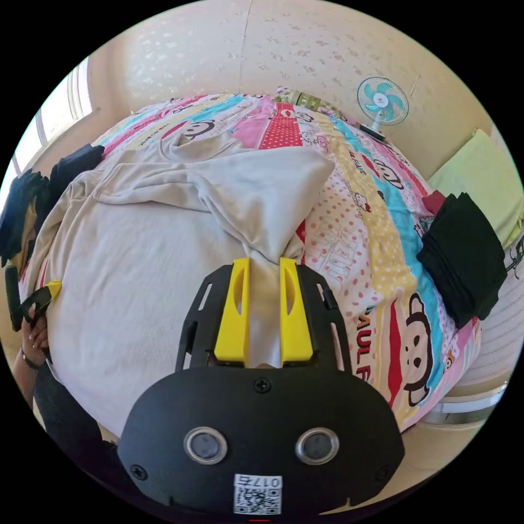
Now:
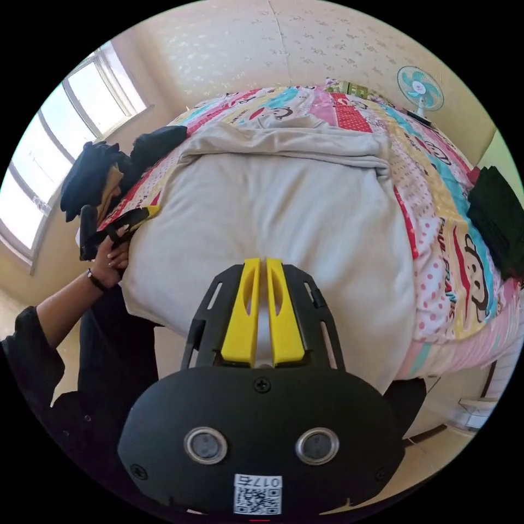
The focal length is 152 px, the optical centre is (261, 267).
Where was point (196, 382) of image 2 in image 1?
on the gripper
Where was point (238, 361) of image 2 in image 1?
on the gripper
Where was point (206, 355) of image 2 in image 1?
on the gripper
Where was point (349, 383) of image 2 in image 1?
on the gripper
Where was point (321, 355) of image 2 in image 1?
on the gripper
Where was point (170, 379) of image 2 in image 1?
on the gripper
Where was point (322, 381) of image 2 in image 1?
on the gripper
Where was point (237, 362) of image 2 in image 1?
on the gripper
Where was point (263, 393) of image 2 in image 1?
on the gripper
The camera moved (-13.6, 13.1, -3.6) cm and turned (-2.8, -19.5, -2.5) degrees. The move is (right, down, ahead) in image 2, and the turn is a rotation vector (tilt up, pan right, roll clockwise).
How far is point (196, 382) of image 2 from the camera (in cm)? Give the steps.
Match in image 1: it moves with the camera, so can't triangulate
Depth ≈ 4.3 cm
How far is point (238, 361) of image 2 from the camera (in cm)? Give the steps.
Match in image 1: it moves with the camera, so can't triangulate
Depth ≈ 5.9 cm
